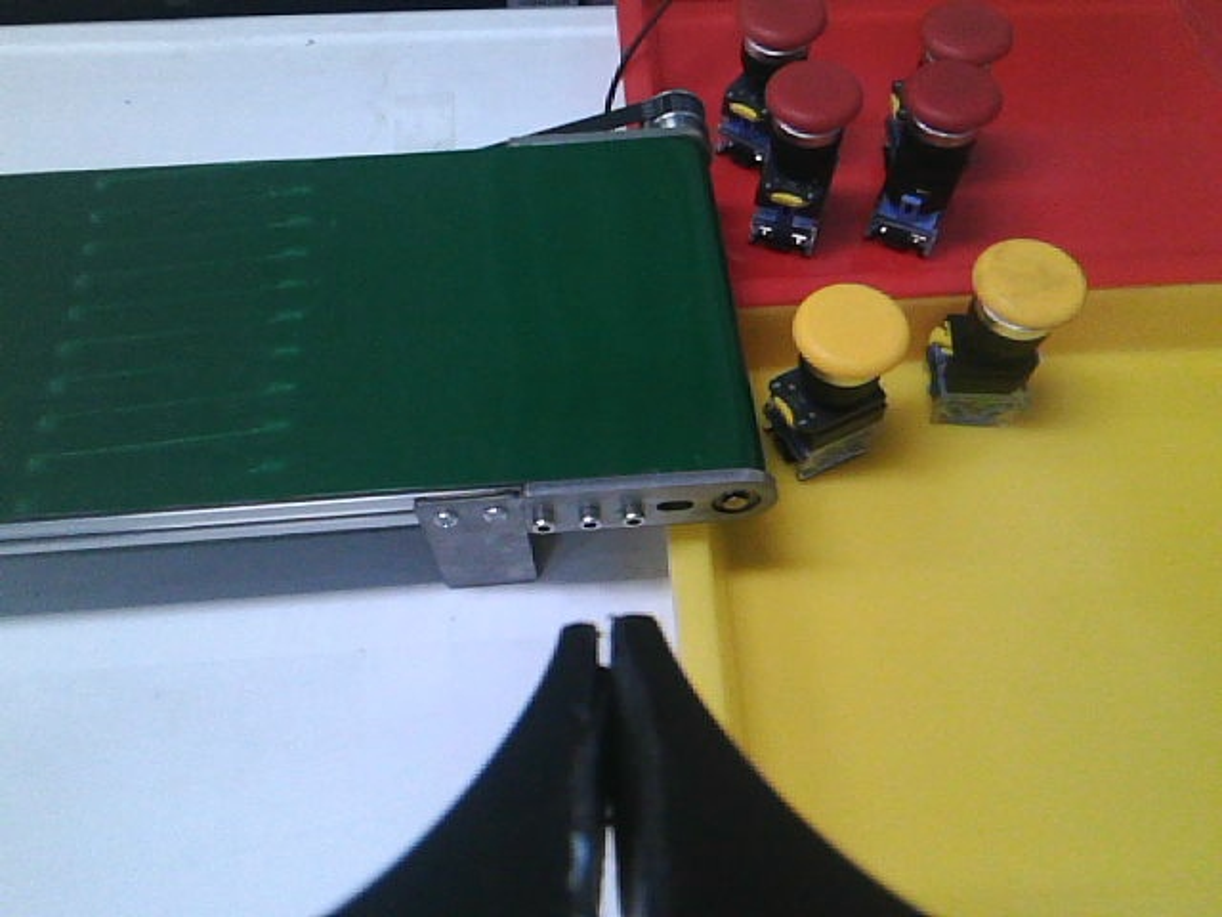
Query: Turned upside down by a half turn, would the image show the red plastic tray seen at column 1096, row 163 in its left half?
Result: yes
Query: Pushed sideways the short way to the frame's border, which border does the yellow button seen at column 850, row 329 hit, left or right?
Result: right
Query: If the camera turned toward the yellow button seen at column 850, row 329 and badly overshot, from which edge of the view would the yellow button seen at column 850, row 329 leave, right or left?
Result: left
